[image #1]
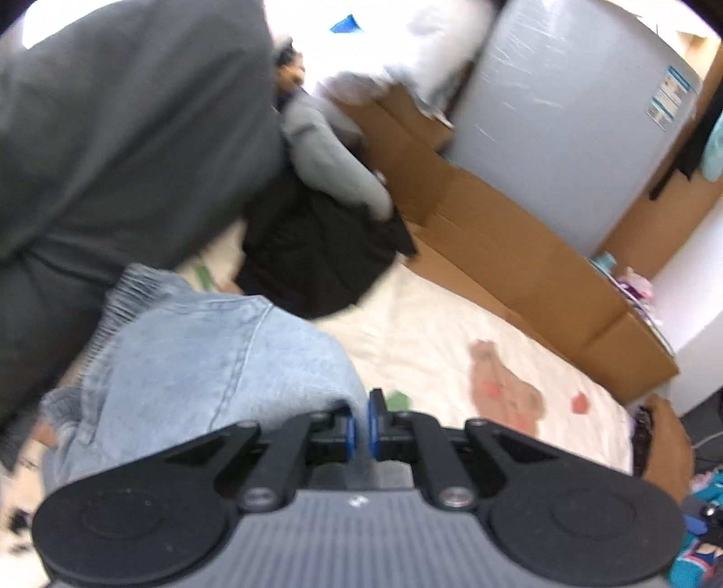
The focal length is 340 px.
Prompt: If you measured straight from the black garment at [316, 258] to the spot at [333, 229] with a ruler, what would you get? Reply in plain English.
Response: The estimated distance from the spot at [333, 229] to the black garment at [316, 258] is 2.4 inches.

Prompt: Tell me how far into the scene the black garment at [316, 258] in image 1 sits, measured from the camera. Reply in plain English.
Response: The camera's distance to the black garment at [316, 258] in image 1 comes out to 21.7 inches.

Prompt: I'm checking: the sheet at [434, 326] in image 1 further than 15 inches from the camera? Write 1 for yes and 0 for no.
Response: 1

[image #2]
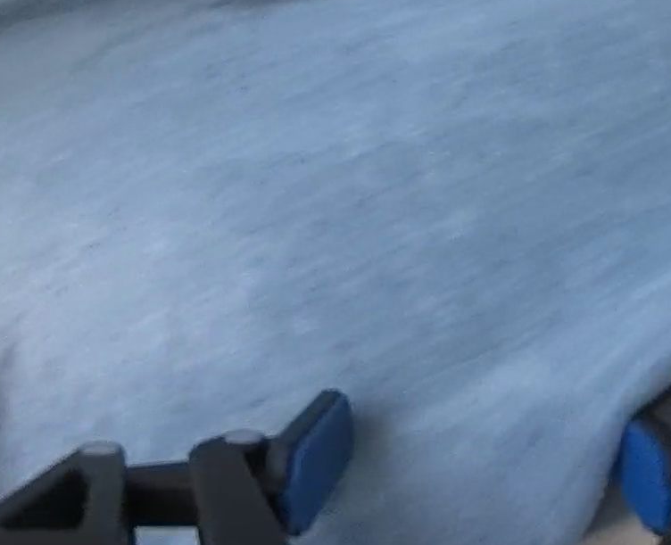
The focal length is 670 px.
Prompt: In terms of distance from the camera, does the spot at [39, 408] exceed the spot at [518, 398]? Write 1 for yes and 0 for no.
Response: 1

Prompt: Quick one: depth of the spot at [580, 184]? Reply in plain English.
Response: The camera sees the spot at [580, 184] at a depth of 7.4 inches.

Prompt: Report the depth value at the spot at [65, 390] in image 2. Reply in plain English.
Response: Along the camera's viewing axis, the spot at [65, 390] in image 2 is 7.7 inches out.

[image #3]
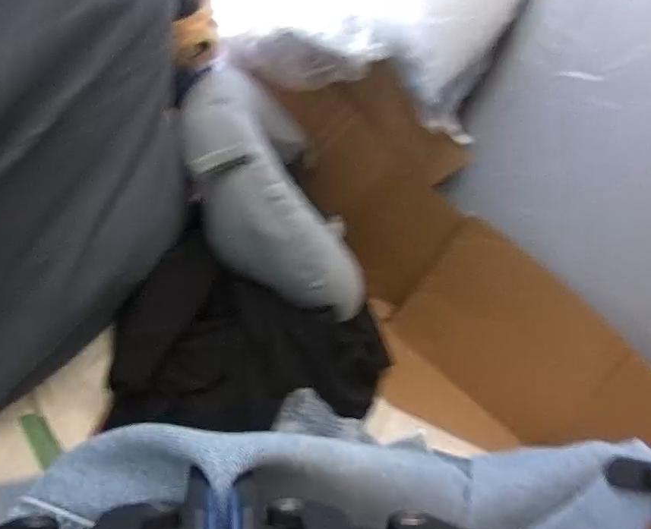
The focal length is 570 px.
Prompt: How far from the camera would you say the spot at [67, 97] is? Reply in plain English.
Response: The camera's distance to the spot at [67, 97] comes out to 12.5 inches.

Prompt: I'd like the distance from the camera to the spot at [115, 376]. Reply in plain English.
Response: The z-distance from the camera to the spot at [115, 376] is 15.9 inches.

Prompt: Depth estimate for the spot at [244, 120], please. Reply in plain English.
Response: The spot at [244, 120] is at a depth of 17.9 inches.

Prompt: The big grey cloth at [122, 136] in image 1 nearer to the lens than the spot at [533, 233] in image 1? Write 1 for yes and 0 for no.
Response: 1

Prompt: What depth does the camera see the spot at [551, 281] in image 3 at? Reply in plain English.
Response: The depth at the spot at [551, 281] in image 3 is 29.8 inches.

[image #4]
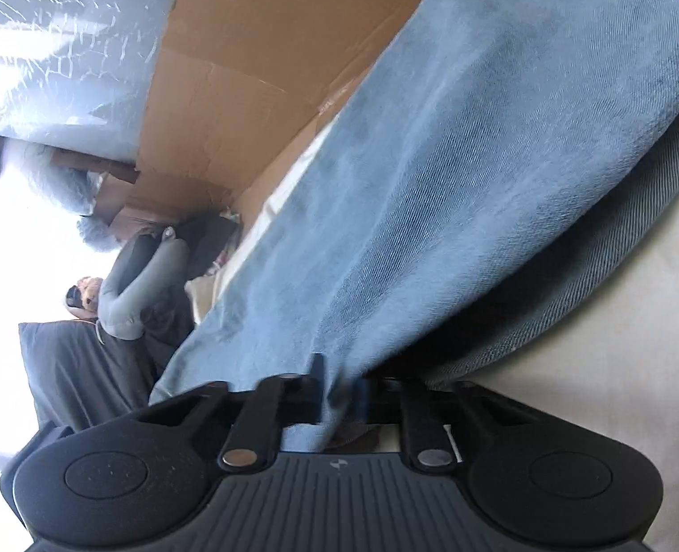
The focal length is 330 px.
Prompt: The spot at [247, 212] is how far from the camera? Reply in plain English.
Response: The depth of the spot at [247, 212] is 22.1 inches.

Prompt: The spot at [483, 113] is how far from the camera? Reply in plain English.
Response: The camera's distance to the spot at [483, 113] comes out to 5.2 inches.

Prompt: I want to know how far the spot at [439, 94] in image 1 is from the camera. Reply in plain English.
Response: The camera sees the spot at [439, 94] in image 1 at a depth of 23.4 inches.

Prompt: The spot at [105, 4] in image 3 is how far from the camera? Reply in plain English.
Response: The z-distance from the camera to the spot at [105, 4] in image 3 is 12.1 inches.

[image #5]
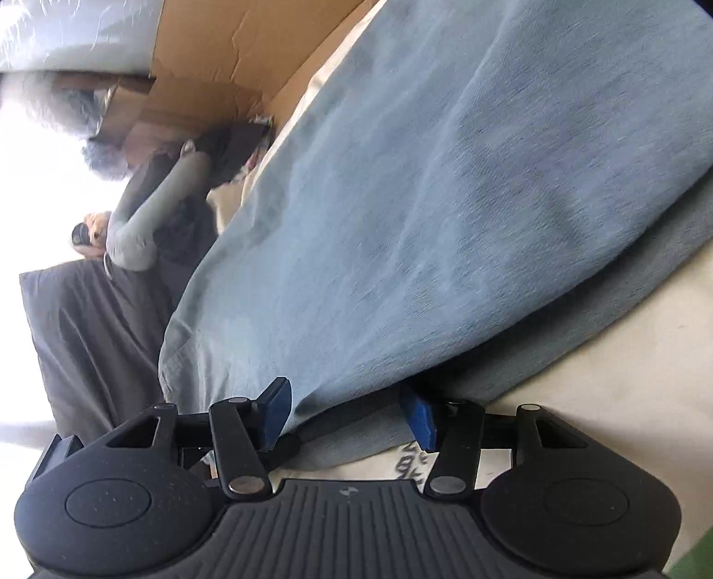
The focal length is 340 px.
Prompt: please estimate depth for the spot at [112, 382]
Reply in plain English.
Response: The spot at [112, 382] appears at a camera distance of 22.5 inches.

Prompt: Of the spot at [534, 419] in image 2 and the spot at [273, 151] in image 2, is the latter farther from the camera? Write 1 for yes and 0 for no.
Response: 1

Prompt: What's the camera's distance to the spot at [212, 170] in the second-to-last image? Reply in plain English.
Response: Seen from the camera, the spot at [212, 170] in the second-to-last image lies at a depth of 21.2 inches.

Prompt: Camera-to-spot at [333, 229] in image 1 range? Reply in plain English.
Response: The spot at [333, 229] in image 1 has a depth from the camera of 22.3 inches.

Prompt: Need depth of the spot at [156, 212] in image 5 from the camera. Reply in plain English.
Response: Relative to the camera, the spot at [156, 212] in image 5 sits at a depth of 18.8 inches.

